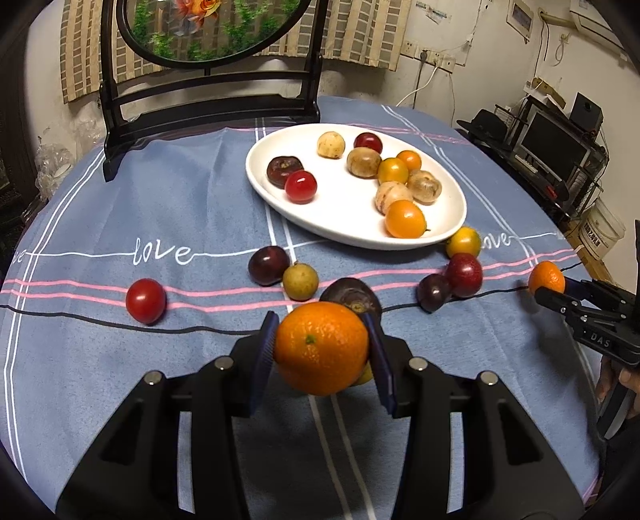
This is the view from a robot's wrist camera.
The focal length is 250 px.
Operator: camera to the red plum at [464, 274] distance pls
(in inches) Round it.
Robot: Roughly 7 in from the viewpoint.
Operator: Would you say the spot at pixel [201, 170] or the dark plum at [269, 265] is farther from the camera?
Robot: The spot at pixel [201, 170] is the more distant one.
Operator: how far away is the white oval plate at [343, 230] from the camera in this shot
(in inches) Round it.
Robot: I'd estimate 7 in.
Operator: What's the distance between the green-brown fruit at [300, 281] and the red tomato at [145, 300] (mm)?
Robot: Best guess: 109 mm.
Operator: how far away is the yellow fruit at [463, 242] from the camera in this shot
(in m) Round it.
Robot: About 0.21 m from the camera.
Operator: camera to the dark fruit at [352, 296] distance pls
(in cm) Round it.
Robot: About 16 cm.
